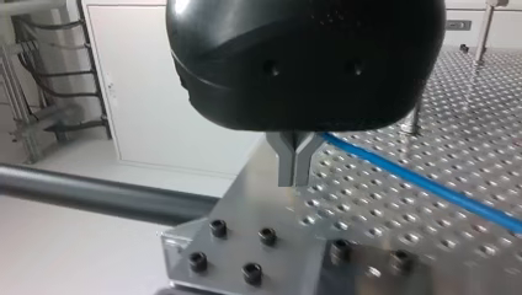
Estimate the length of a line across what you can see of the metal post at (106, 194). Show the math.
Real size ~ 2.7 cm
Edges: (104, 213), (109, 182)
Size in the image = sqrt((109 - 104)**2 + (213 - 182)**2) = 31 px
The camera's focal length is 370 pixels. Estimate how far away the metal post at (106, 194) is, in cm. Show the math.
Depth = focal length * real size / size in the image = 370 * 2.7 / 31 = 32.2 cm
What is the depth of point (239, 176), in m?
0.285
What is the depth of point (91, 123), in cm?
193.3
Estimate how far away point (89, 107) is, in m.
1.919
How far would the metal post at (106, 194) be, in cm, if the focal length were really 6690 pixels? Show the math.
Depth = focal length * real size / size in the image = 6690 * 2.7 / 31 = 582.7 cm
